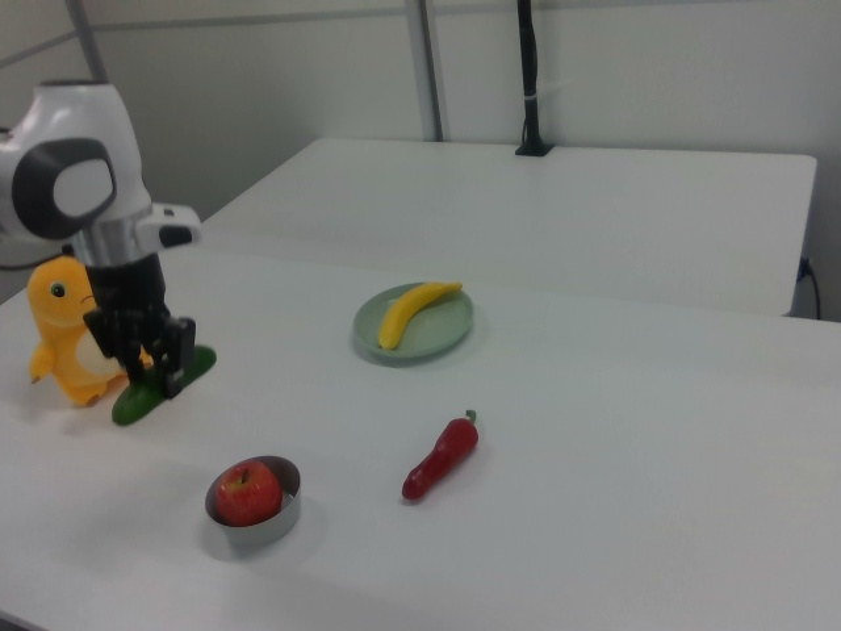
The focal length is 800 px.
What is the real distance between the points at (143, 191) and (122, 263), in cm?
7.9
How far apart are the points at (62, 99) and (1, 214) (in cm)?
12.4
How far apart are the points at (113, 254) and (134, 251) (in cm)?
2.1
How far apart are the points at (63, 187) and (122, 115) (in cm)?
11.7
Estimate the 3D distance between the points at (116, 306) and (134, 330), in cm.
4.1
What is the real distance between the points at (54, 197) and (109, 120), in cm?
11.1
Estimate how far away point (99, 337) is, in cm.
92.0
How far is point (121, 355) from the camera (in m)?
0.92
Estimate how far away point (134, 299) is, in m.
0.85
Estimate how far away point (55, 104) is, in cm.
73.9
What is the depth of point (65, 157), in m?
0.71
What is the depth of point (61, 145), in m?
0.72
